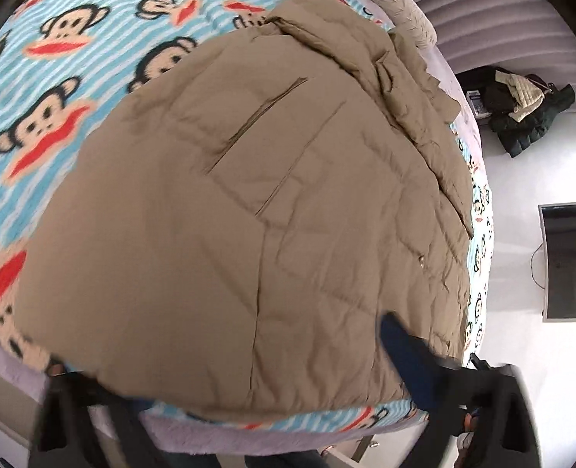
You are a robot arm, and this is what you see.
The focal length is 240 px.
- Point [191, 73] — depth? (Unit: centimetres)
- 11.2 cm.
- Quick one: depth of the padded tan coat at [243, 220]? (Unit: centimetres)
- 11.7 cm.
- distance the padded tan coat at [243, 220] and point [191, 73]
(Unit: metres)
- 0.098 m.
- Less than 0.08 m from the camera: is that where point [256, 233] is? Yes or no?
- No.
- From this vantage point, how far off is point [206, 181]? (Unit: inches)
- 4.3 in.
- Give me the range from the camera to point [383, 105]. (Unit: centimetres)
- 25.8 cm.
